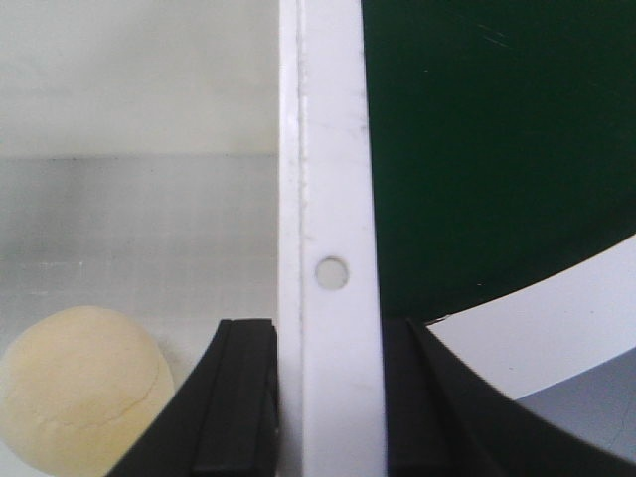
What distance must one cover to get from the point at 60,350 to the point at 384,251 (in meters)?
0.23

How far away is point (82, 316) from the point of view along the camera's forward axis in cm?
27.0

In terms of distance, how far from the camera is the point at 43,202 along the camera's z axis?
1.132ft

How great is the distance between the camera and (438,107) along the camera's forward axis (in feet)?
1.49

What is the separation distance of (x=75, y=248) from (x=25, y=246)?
0.03 meters

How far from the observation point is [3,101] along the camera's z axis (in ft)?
0.96

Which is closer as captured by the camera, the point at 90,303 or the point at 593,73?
the point at 90,303

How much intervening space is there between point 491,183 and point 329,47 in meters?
0.34

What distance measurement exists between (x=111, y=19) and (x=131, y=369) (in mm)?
176

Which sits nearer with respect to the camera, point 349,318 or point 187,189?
point 349,318

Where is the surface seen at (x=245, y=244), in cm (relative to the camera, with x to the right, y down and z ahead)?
(-5.0, 1.5, 33.9)

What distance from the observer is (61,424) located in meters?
0.23

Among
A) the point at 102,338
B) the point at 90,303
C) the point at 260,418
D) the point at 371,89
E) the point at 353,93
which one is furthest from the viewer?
the point at 371,89

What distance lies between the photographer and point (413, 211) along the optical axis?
1.325 ft

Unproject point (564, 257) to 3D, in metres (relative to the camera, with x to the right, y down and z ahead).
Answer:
(0.197, 0.028, 0.396)

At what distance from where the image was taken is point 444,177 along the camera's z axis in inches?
16.60

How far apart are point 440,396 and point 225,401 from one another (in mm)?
36

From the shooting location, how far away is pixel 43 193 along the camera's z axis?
0.35m

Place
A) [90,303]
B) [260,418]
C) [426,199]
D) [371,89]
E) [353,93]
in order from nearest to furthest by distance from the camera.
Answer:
[260,418], [353,93], [90,303], [426,199], [371,89]

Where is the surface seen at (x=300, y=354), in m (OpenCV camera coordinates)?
(-0.003, 0.024, 0.089)

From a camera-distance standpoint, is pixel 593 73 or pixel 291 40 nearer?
pixel 291 40

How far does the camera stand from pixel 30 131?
32.5 centimetres

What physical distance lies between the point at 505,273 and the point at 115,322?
28.6 centimetres
